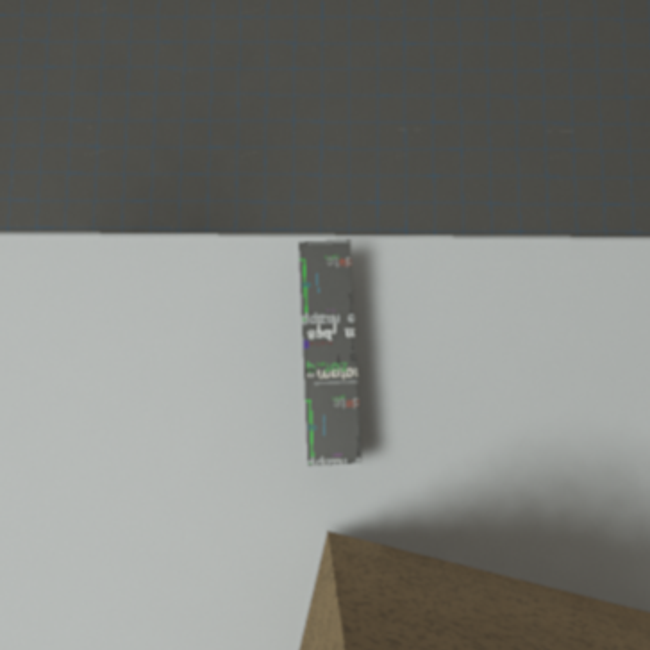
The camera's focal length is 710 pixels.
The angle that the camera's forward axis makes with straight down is 8 deg.
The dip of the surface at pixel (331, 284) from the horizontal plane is 0 deg.
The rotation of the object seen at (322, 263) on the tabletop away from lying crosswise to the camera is 87 deg.
